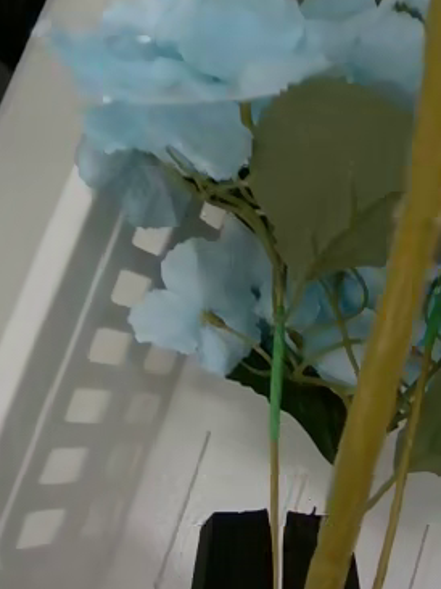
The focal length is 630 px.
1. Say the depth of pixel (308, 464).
292 mm
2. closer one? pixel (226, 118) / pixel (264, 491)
Pixel (226, 118)
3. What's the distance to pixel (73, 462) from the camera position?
275 mm
